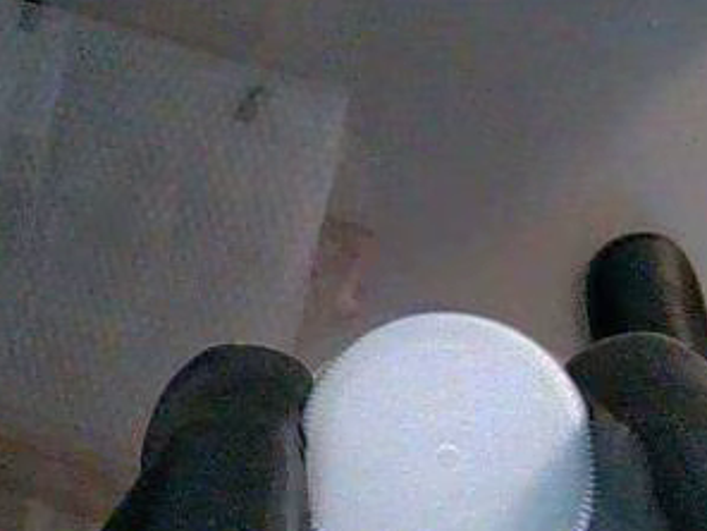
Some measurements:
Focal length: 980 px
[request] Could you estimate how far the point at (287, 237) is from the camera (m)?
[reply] The camera is 0.636 m from the point at (287, 237).
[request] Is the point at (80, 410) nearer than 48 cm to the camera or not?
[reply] No.
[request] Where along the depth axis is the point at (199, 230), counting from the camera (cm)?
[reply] Roughly 64.7 cm.
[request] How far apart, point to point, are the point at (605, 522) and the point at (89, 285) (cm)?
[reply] They're about 61.8 cm apart.
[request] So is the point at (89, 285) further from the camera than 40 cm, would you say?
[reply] Yes.
